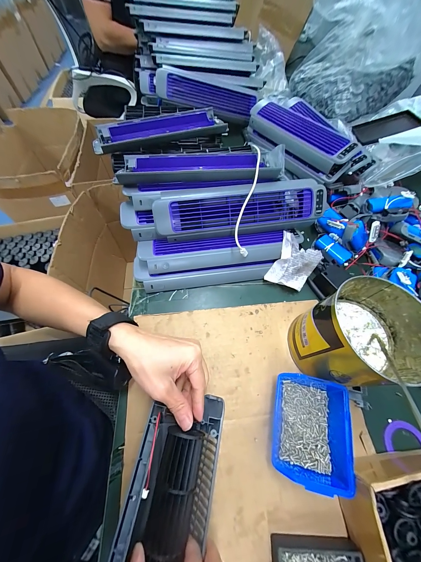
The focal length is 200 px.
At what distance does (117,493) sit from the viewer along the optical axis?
23.8 cm

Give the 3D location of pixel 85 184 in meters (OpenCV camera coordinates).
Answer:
(-0.465, -0.357, 0.749)

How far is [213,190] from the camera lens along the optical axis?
336 mm

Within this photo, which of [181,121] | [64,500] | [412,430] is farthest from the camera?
[181,121]

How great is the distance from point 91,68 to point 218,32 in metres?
0.612

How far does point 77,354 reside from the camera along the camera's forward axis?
359mm

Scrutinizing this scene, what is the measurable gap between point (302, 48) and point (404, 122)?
93.7 centimetres

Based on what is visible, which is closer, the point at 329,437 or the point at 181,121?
the point at 329,437

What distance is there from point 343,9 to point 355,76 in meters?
0.135

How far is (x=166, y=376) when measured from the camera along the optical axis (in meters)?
0.223

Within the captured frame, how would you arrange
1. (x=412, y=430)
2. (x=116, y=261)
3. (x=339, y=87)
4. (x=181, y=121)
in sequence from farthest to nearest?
(x=116, y=261) → (x=339, y=87) → (x=181, y=121) → (x=412, y=430)

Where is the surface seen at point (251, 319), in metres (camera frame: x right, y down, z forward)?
(0.069, 0.065, 0.344)

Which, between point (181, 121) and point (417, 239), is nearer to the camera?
point (417, 239)

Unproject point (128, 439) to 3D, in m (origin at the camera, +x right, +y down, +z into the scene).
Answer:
(-0.107, 0.206, 0.262)

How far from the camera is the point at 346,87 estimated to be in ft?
1.660

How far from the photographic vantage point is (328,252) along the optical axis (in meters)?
0.399

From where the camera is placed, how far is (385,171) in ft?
1.524

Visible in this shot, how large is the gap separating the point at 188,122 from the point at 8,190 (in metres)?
0.797

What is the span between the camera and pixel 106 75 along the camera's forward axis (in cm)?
79.8

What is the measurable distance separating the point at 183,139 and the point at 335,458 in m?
0.597

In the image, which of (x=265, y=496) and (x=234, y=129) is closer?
(x=265, y=496)

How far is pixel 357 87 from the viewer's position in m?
0.508

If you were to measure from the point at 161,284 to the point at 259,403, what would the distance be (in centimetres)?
23.9
